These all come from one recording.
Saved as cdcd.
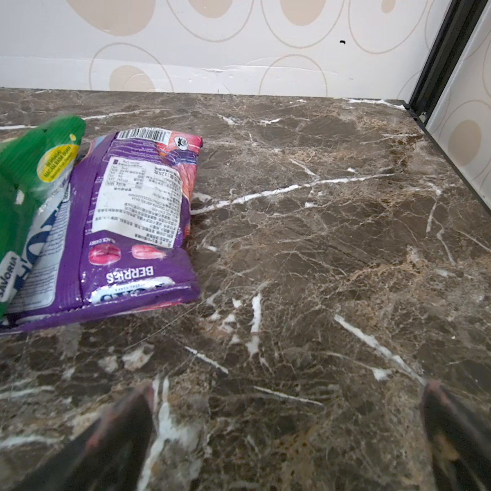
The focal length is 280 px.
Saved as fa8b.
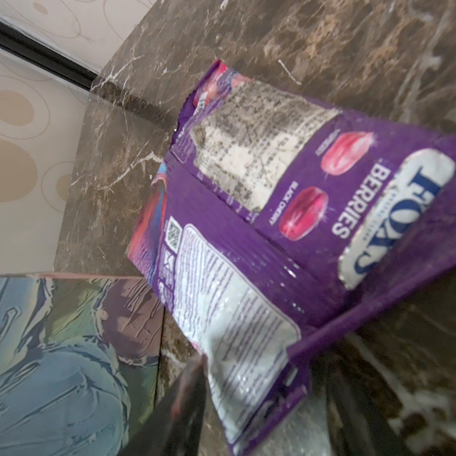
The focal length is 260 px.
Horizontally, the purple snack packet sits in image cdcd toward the left.
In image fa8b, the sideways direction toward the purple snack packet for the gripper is right.
